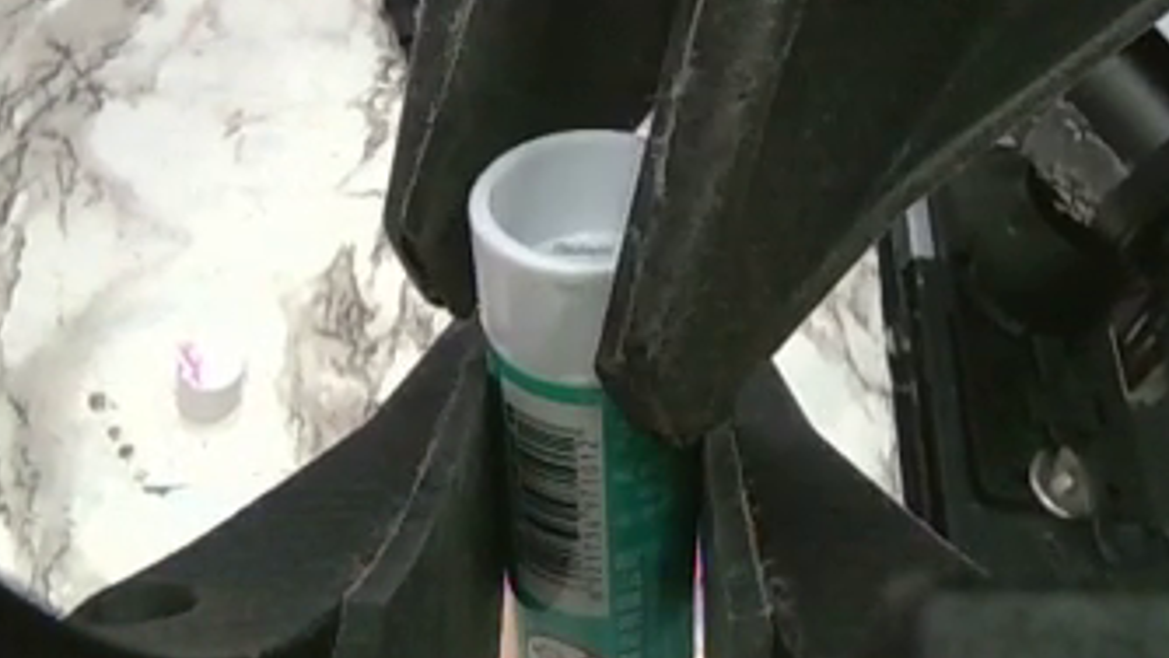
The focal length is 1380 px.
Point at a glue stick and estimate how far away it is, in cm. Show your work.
Position in the image: (600, 491)
Opposite edges: (510, 466), (680, 448)
Span in the image = sqrt((680 - 510)^2 + (466 - 448)^2) = 171 px
True span ≈ 1.5 cm
Distance from the camera = focal length * true span / span in the image = 1380 * 1.5 / 171 = 12.1 cm
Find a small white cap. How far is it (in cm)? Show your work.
Position in the image: (211, 365)
Opposite edges: (210, 330), (210, 421)
Span in the image = 421 - 330 = 91 px
True span ≈ 2.8 cm
Distance from the camera = focal length * true span / span in the image = 1380 * 2.8 / 91 = 42.5 cm
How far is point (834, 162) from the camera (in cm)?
11.1
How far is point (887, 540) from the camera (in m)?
0.085
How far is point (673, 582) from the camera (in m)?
0.132
